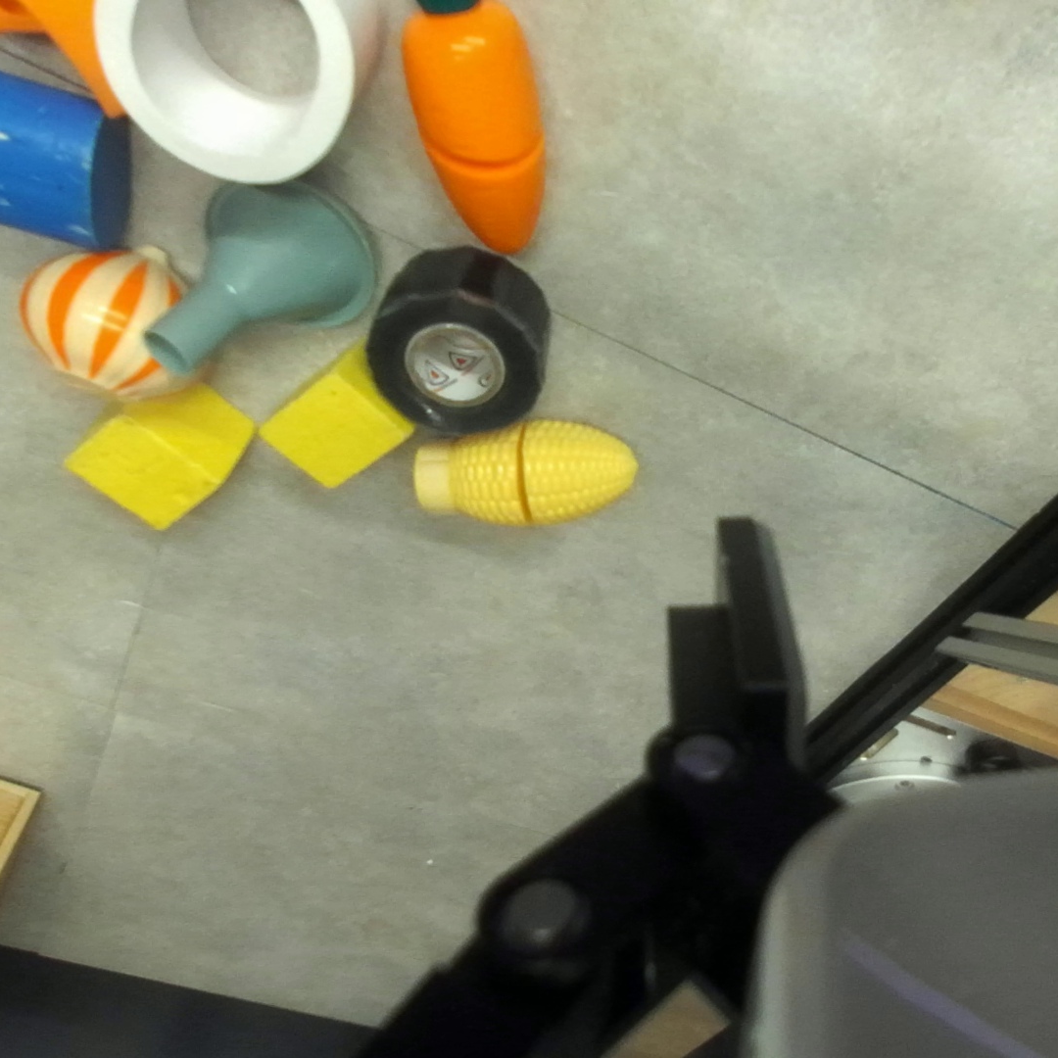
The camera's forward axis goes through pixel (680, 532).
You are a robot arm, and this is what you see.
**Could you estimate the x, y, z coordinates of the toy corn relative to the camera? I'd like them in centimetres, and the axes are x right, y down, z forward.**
(-5.1, -2.2, 36.2)

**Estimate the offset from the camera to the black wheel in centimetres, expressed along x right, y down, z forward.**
(-6.8, -6.0, 33.0)

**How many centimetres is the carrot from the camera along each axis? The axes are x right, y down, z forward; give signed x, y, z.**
(-5.3, -11.1, 27.9)

